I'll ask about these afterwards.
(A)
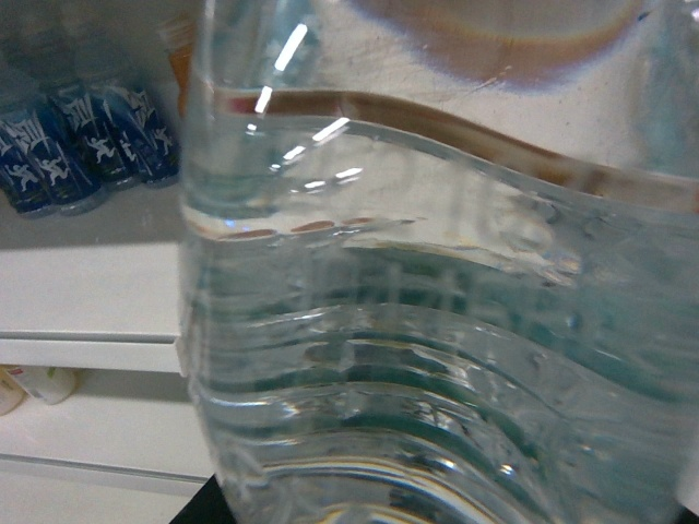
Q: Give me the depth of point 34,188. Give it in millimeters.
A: 593
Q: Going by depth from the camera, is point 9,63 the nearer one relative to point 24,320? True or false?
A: False
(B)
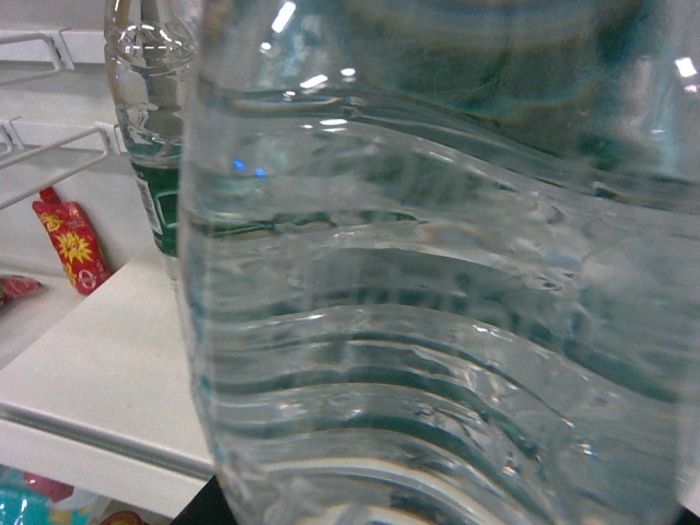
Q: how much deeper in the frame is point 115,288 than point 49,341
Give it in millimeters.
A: 44
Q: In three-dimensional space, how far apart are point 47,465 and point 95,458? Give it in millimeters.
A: 37
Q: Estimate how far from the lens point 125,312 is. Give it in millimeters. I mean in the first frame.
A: 408
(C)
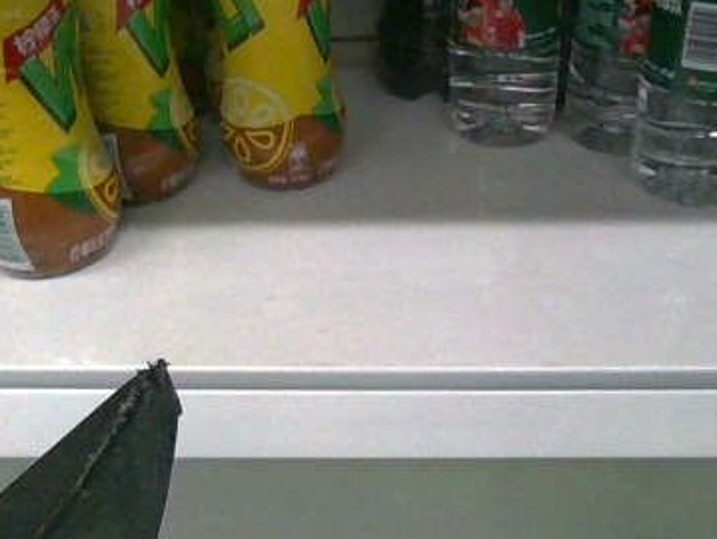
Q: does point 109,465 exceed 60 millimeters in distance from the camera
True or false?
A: True
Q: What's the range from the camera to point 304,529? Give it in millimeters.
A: 551
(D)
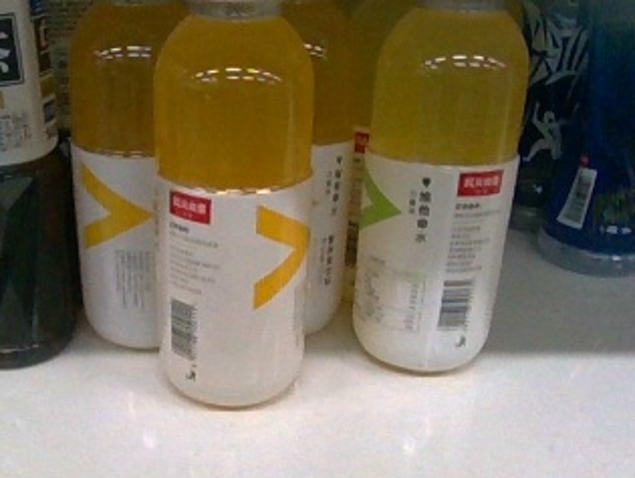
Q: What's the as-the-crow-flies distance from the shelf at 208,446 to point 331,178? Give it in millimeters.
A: 133
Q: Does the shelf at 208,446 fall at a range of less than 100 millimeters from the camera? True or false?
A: False
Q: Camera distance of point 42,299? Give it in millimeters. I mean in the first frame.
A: 454
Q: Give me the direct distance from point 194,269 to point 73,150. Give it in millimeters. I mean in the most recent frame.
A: 88
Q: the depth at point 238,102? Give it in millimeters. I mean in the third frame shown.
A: 406
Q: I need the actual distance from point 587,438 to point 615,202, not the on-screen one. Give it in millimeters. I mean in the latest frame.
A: 188
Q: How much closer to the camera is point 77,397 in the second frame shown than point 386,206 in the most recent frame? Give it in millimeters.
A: 113
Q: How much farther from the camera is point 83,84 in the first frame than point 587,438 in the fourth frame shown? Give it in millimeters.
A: 188
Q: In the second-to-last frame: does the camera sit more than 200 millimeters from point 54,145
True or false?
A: True
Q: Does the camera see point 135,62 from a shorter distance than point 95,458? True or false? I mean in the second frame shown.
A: True
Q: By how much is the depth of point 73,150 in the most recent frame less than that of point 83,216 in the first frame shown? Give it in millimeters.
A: 230
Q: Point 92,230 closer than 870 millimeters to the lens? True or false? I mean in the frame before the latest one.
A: True
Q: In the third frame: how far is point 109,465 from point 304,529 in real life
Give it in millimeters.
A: 493
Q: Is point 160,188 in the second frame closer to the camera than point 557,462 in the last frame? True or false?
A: True
